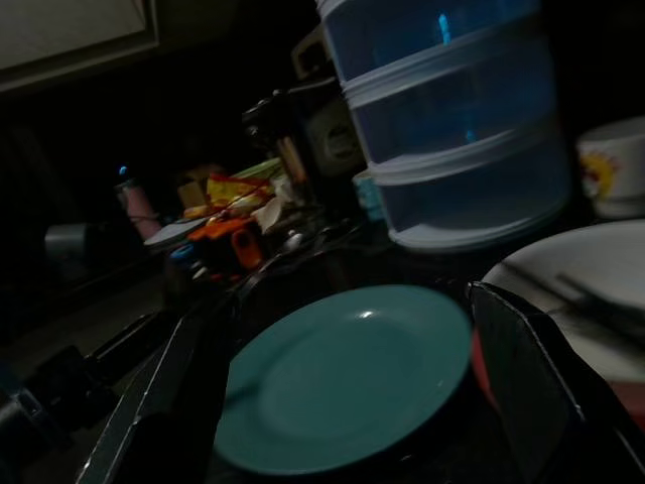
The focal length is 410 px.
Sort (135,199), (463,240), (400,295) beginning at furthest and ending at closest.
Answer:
(135,199)
(463,240)
(400,295)

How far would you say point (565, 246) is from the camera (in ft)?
0.979

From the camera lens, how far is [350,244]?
24.90 inches

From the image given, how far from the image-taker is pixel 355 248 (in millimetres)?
612

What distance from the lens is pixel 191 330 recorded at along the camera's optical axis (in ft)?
0.265

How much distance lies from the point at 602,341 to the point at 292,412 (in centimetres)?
20.8

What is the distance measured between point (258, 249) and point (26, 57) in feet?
3.458

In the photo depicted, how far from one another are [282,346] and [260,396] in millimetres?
64

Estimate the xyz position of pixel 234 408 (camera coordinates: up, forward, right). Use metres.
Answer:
(-0.137, 0.320, -0.069)

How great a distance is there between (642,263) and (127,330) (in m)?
0.398

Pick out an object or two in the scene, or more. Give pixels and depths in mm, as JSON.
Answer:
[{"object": "blue plate", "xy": [349, 372], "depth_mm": 326}]

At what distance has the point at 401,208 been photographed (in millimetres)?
548

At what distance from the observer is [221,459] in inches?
11.14

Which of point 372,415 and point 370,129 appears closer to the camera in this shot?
point 372,415

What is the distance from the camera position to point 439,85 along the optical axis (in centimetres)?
44.1

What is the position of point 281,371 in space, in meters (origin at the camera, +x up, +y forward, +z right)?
(-0.121, 0.362, -0.036)

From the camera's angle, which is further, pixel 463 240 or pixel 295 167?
pixel 295 167

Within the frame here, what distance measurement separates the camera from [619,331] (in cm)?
21.2
